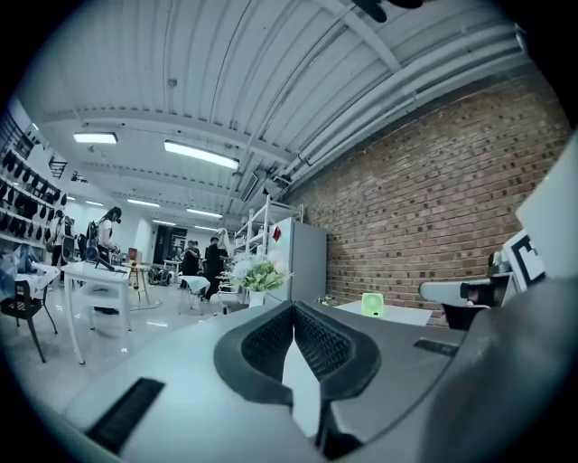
**What depth does the camera see the spot at (249, 222) at?**
2.72 m

**How far away does the spot at (257, 106) sit from the point where this was shot?**
1.41 m

**how far the spot at (381, 152) from the spot at (410, 212)**
0.75 m

**Work out how far the spot at (352, 285) is from the camera's viewpoint.**
1.30 m

